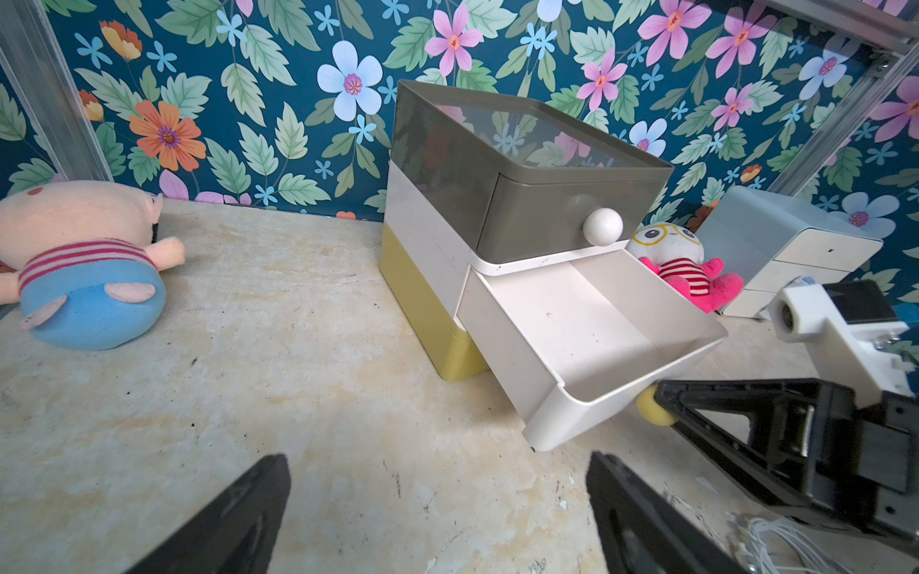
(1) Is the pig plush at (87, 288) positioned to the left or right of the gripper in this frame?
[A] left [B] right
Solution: A
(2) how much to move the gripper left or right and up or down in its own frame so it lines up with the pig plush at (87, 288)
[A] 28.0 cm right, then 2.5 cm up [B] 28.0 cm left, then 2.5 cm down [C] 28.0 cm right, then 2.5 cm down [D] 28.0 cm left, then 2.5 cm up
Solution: B
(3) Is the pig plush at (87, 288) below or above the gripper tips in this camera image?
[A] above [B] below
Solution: A
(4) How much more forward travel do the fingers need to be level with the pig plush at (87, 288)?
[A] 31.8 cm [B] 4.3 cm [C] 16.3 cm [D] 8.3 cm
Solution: C
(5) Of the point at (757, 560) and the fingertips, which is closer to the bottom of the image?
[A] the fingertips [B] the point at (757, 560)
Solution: B
